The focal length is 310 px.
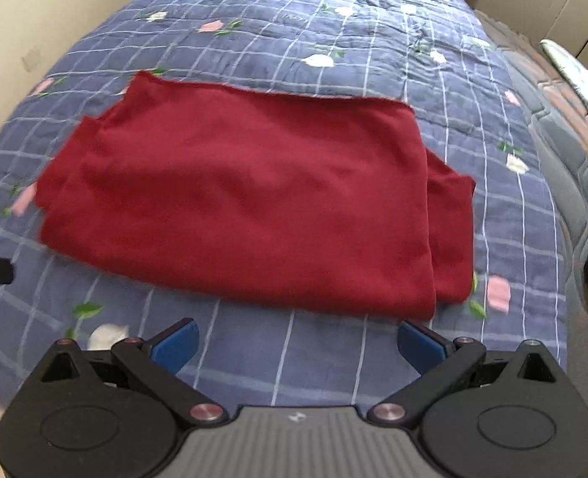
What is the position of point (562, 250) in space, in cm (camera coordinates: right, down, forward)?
(39.4, 1.4, 32.9)

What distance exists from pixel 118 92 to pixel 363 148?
0.372 metres

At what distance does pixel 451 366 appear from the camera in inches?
2.78

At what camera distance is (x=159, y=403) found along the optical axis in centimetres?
5.5

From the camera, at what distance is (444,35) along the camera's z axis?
546 mm

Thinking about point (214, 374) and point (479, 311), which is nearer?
point (214, 374)

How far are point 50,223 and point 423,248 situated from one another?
375 millimetres

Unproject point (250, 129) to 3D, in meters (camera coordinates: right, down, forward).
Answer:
(-0.051, -0.129, 0.350)

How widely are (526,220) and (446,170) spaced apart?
0.483 ft

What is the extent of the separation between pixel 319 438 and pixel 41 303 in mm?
339

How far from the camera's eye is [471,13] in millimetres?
656

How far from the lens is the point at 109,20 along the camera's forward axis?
506 millimetres

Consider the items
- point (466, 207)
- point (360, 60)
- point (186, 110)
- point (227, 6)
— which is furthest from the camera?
point (227, 6)

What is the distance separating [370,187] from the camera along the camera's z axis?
1.019 feet

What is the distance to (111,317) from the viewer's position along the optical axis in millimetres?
255

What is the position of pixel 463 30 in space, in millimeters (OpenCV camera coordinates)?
(436, -544, 580)

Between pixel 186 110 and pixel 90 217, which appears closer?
pixel 90 217

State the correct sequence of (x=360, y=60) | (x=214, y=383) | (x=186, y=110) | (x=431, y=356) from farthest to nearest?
(x=360, y=60), (x=186, y=110), (x=214, y=383), (x=431, y=356)

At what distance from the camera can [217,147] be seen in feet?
1.059

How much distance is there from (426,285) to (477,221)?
14.9cm

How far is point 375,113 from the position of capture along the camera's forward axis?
34.7 cm

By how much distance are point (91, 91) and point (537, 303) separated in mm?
713
